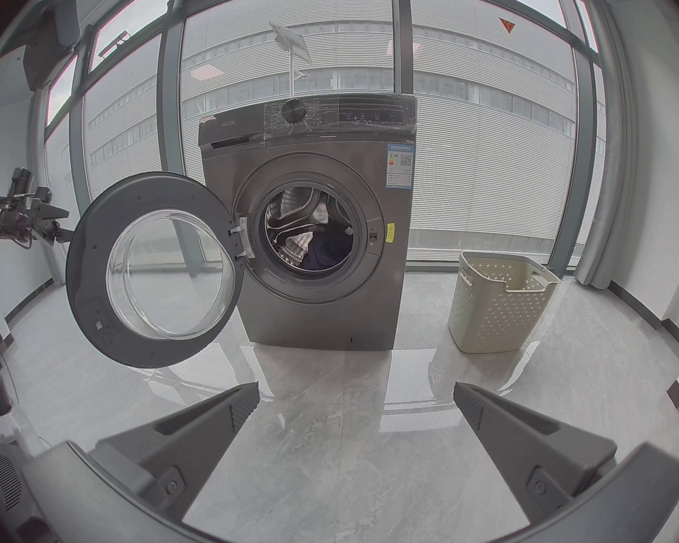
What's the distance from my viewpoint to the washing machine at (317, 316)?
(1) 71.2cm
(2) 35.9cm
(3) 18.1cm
1
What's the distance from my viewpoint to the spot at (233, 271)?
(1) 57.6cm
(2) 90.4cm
1
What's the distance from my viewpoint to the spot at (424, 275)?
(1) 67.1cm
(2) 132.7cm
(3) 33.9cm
2
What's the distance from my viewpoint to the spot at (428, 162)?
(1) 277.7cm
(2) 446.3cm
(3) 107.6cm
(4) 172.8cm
3
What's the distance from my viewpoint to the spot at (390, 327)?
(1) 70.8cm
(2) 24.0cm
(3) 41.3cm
1
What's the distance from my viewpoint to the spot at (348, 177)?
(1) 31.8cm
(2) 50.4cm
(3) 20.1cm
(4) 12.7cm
2
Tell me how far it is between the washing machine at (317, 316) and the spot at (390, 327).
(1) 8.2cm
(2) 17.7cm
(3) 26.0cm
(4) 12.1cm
3
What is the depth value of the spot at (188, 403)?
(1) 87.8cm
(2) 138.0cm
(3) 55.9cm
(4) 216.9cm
3
